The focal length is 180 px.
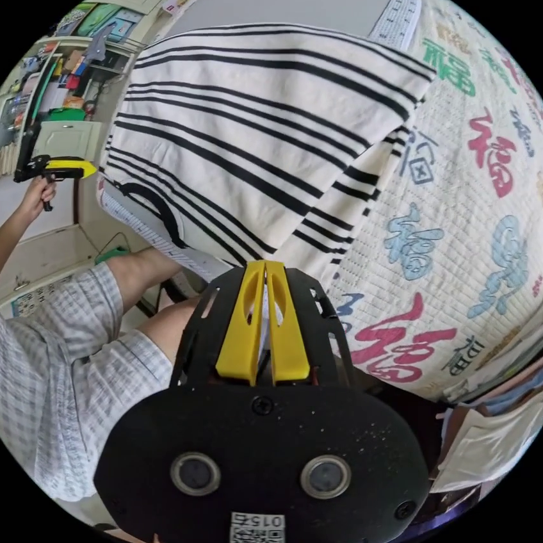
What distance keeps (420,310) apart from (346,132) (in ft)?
0.870

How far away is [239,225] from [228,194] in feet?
0.149

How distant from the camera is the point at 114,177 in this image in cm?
29.0

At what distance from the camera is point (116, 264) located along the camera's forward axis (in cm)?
39.9

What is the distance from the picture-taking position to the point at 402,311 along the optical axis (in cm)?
23.1

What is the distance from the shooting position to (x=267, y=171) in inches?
7.78

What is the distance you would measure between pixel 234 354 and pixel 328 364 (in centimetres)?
3.7

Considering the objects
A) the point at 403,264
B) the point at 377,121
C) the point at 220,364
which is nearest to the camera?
the point at 220,364

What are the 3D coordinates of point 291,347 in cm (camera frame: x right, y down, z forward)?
(0.8, 3.0, 6.8)

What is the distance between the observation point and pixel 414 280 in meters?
0.210

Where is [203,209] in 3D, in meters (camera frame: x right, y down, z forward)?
(-0.099, -0.092, 0.245)

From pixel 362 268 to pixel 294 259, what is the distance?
0.095m

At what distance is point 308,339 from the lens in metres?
0.072

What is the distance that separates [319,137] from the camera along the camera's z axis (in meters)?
0.164

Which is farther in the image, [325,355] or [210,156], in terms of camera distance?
[210,156]

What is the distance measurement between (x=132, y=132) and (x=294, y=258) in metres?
0.423

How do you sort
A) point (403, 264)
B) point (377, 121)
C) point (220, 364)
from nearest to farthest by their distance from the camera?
1. point (220, 364)
2. point (377, 121)
3. point (403, 264)

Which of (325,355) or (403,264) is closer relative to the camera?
(325,355)

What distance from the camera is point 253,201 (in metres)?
0.217

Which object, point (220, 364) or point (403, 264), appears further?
point (403, 264)

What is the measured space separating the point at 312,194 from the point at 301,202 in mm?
15

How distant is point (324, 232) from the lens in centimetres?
21.8

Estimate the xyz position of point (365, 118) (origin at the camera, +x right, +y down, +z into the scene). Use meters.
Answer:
(0.103, -0.163, 0.137)
